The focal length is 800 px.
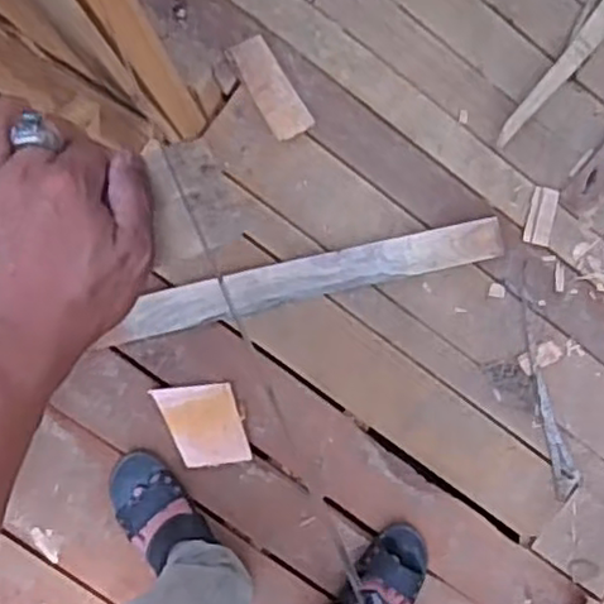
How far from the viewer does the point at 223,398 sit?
3.998 feet

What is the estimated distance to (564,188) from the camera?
120.4 centimetres

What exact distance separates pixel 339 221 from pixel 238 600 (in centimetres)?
56.3

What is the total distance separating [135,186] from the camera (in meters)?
0.439

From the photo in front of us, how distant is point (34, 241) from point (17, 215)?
1.5 centimetres

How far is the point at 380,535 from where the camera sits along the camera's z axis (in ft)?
3.875

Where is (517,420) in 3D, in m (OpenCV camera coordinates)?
(0.333, 0.182, 1.193)

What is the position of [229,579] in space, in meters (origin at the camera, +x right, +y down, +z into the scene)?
(-0.101, 0.391, 1.114)

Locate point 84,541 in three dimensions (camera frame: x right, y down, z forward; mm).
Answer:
(-322, 363, 1229)

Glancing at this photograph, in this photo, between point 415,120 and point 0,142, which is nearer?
point 0,142

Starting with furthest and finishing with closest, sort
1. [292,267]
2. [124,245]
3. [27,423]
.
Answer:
[292,267], [124,245], [27,423]

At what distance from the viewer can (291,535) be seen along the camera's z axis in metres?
1.208

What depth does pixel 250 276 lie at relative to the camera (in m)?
1.200

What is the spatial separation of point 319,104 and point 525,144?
314mm

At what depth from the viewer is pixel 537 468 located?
1.190 meters

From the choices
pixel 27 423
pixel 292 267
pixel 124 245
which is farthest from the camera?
pixel 292 267

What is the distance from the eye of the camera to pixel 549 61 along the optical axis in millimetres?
1214

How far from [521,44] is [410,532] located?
751 millimetres

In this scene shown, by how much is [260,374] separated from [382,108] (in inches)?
17.06

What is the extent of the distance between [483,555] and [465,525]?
2.27 inches

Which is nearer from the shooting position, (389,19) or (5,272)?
(5,272)

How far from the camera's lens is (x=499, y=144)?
1.214 metres

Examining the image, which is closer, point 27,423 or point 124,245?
point 27,423
